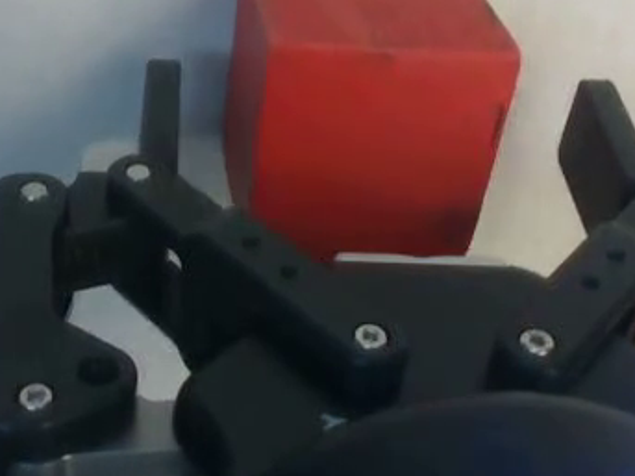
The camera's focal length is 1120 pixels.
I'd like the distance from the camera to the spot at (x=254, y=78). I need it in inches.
About 8.6 inches

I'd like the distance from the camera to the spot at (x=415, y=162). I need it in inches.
About 8.7 inches

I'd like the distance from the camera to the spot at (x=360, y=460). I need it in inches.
About 4.6 inches

